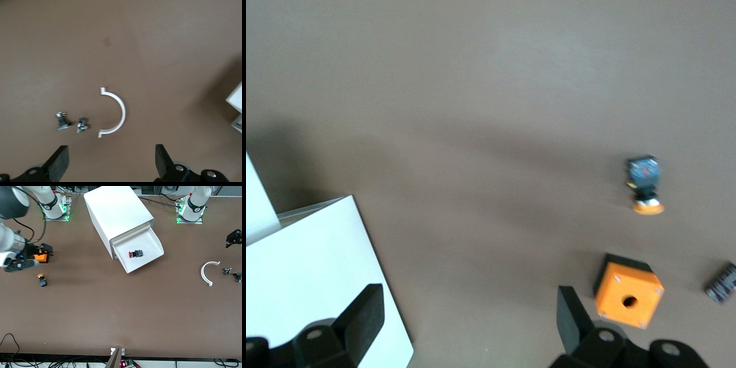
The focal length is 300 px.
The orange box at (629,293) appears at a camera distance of 435 mm.
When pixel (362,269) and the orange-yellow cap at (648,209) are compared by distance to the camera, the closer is the orange-yellow cap at (648,209).
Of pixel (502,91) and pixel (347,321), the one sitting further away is pixel (502,91).
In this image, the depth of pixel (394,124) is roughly 481 mm.
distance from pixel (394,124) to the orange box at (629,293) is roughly 448 mm
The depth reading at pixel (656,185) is 417 mm.
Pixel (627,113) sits 420 mm from the camera.
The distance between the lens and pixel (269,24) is 467 mm.
